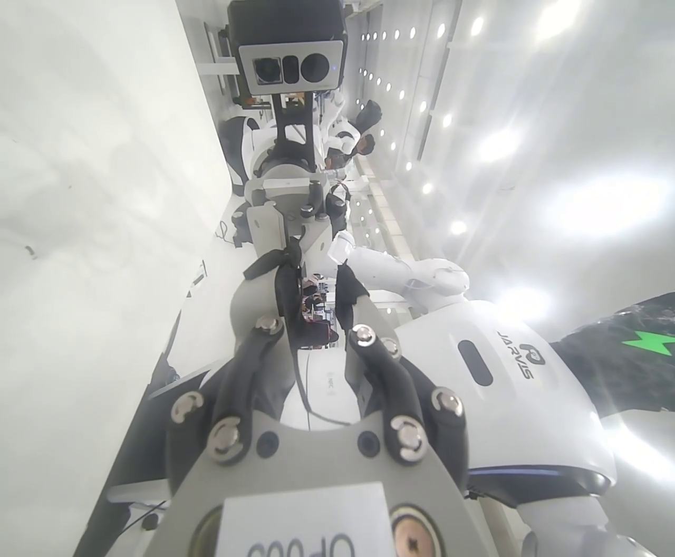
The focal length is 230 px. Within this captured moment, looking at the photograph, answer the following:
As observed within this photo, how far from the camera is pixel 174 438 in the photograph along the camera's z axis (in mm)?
64

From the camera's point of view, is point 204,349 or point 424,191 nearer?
point 204,349

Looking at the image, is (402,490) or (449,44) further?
(449,44)

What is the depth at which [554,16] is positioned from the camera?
282.6cm

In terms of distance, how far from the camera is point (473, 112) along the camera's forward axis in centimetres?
404.5

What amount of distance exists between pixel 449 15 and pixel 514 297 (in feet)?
16.794

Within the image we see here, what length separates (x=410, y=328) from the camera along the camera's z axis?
45.6 centimetres

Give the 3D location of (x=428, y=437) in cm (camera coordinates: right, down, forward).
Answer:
(2.8, 4.3, 6.4)

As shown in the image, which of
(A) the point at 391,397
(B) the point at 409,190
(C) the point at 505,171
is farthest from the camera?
(B) the point at 409,190

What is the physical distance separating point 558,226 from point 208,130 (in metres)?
4.177

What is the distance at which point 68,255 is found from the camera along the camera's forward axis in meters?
0.234

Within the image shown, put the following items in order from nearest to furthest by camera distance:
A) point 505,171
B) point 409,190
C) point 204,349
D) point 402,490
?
point 402,490, point 204,349, point 505,171, point 409,190

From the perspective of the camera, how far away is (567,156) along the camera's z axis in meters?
2.880

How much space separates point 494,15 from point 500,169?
222.1 centimetres

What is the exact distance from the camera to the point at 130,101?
1.056 feet

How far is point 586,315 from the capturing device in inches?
114.12

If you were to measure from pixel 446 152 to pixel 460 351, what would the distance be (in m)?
5.521

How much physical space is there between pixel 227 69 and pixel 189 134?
1.703 m

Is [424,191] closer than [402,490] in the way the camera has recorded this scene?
No

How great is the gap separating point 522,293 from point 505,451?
4.356 meters

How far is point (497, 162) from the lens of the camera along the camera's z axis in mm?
3742

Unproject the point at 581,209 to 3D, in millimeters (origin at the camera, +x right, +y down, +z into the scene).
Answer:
(3073, -804, 2807)

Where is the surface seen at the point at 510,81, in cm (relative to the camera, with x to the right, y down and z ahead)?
(268.9, -282.4, 340.6)
